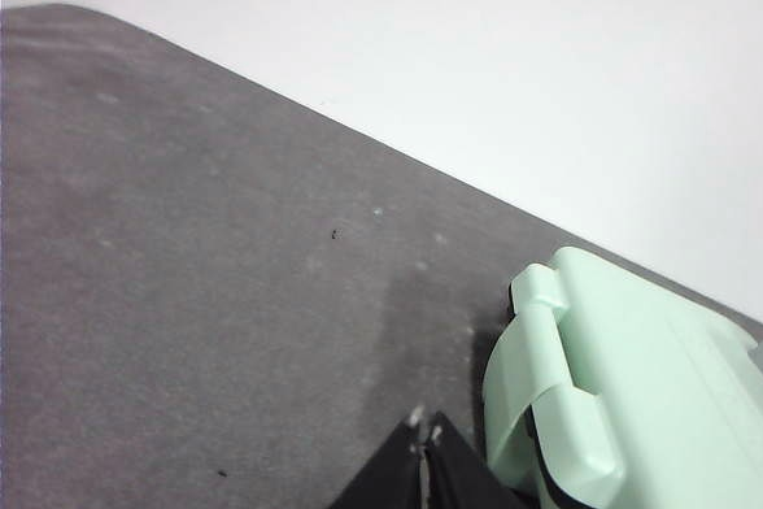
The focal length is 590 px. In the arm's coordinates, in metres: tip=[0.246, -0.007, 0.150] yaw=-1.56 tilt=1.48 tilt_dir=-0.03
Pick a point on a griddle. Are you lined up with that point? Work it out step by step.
Griddle: at (649, 422)
Where the gripper would land, going straight down: below the image
Gap right in the image: about 0.124 m
Gap up in the image: about 0.111 m
Image right, in the arm's axes = (cos(yaw), sin(yaw)) = (cos(-1.56), sin(-1.56)) = (0.011, -1.000)
Image up, in the arm's axes = (-sin(yaw), cos(yaw)) = (1.000, 0.011)
Move = gap right * image right + gap up * image up = 0.124 * (0.011, -1.000) + 0.111 * (1.000, 0.011) = (0.112, -0.123) m
Goal = tip + move = (0.246, -0.007) + (0.112, -0.123) = (0.358, -0.130) m
Distance to move = sqrt(0.112^2 + (-0.123)^2) = 0.166 m
Lined up (within 0.02 m)? 0.166 >= 0.02, so no
